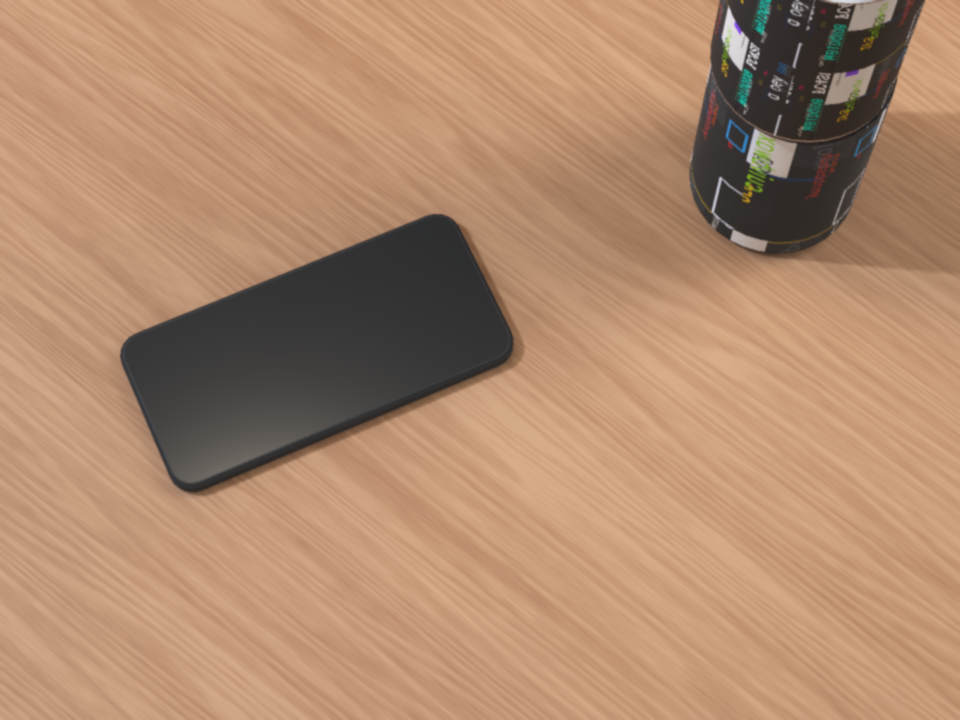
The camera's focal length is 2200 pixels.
Input: Distance from camera to the phone @ <315, 352> minus distance to point <782, 63>: what is it? Reply in plain English.
Output: The depth of the phone @ <315, 352> exceeds that of point <782, 63> by 12.7 cm.
Input: What's the distance between point <864, 129> and point <782, 63>? Reply in plain English.
Output: The actual distance between point <864, 129> and point <782, 63> is close to 7.5 cm.
Input: how far away is point <692, 79> from the camera in this shot
Reply in plain English.
Output: The camera's distance to point <692, 79> comes out to 99.9 cm.
